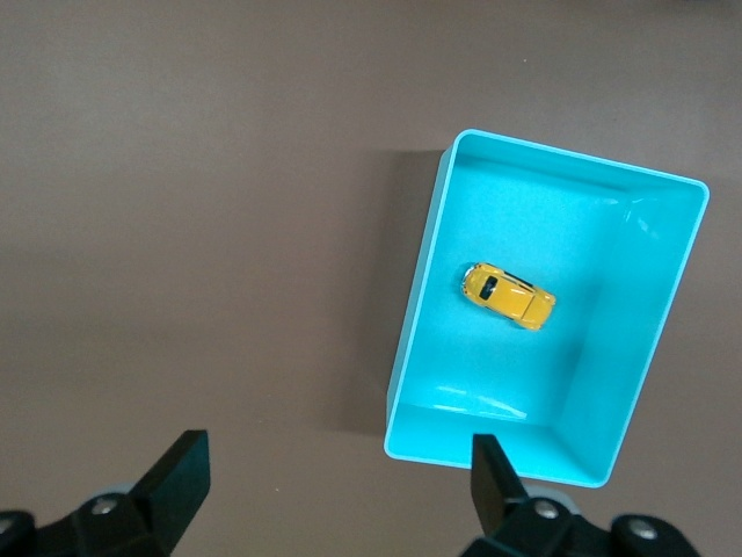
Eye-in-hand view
Question: tool tip to the teal bin @ (598, 231), in tool frame
Answer: Measured from the fingertips in the gripper frame, the teal bin @ (598, 231) lies 26.9cm to the right, 7.5cm up and 35.0cm forward.

Question: Move the end effector until it points at the yellow beetle car @ (490, 287) — how far in each direction, sideways and vertical?
Answer: The alignment correction needed for the yellow beetle car @ (490, 287) in the tool frame is 13.9cm to the right and 1.5cm up.

Question: Would the gripper still be short of the yellow beetle car @ (490, 287) after advancing 20cm in the direction it points? Answer yes or no.
Answer: yes

